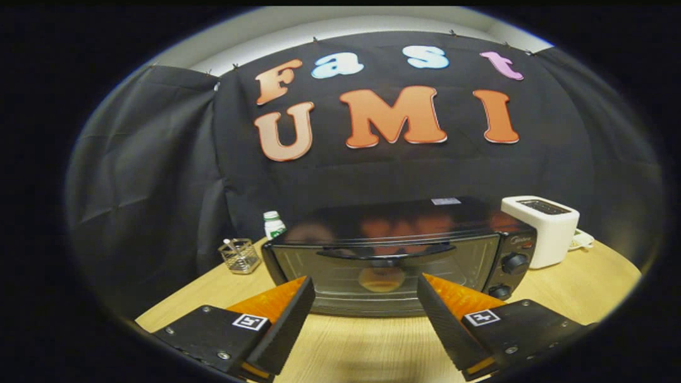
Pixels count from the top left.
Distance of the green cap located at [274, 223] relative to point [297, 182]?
0.369 meters
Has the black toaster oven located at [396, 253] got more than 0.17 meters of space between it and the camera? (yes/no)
Yes
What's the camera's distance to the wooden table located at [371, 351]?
0.196 meters
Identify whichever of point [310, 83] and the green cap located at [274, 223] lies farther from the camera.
Point [310, 83]
